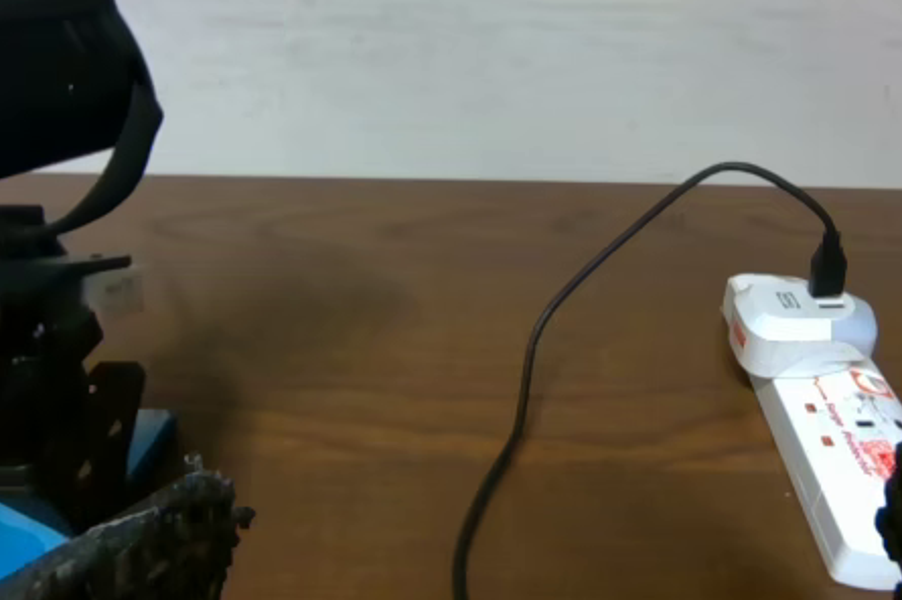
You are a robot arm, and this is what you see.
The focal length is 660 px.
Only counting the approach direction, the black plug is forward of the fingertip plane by 23.6 cm.
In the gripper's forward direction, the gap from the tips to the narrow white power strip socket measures 18.7 cm.
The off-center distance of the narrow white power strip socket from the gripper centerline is 14.2 cm to the right.
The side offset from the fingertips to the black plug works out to 14.7 cm to the right.
